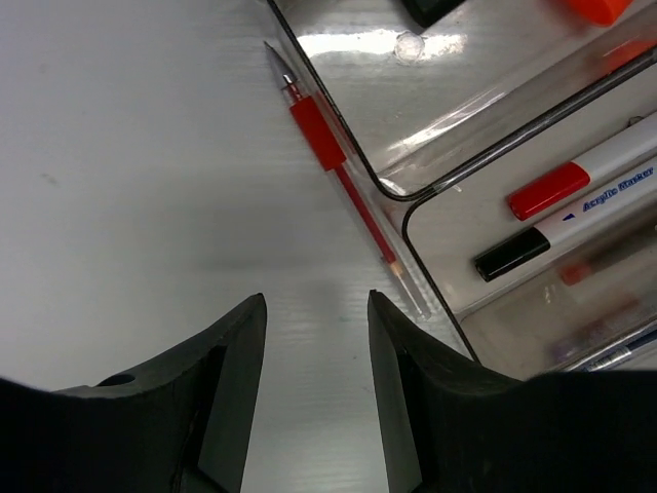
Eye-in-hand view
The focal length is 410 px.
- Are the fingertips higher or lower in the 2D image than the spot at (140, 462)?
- Higher
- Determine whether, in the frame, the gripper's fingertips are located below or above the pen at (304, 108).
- Below
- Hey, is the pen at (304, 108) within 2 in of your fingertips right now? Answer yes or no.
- No
